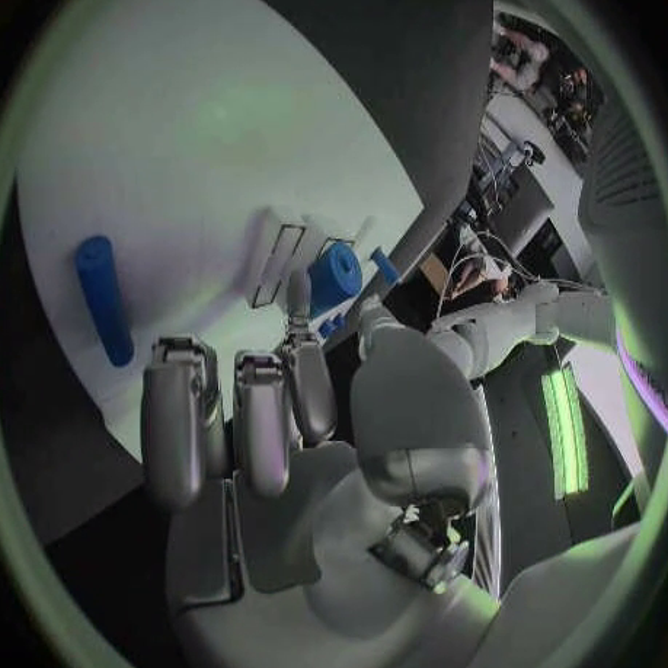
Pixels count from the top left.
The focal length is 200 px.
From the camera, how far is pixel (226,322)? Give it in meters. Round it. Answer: 0.13 meters
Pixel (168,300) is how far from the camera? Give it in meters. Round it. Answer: 0.08 meters
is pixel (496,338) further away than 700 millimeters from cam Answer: no
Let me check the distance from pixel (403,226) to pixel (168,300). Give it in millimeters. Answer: 296 millimeters
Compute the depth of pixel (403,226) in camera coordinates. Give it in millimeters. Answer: 270 millimeters
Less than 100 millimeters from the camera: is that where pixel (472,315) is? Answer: no
